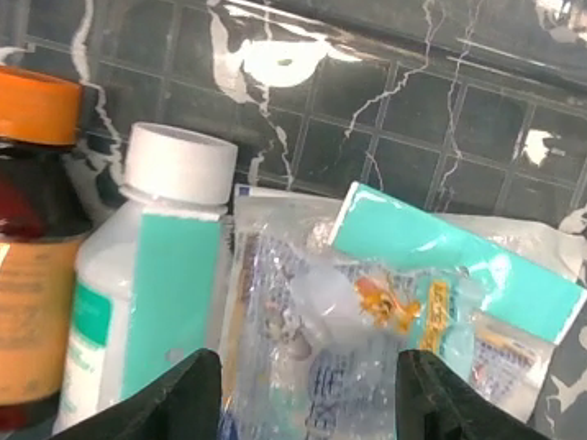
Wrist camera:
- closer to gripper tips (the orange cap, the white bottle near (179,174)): the white bottle
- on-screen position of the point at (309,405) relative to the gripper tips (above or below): below
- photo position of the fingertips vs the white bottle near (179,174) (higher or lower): lower
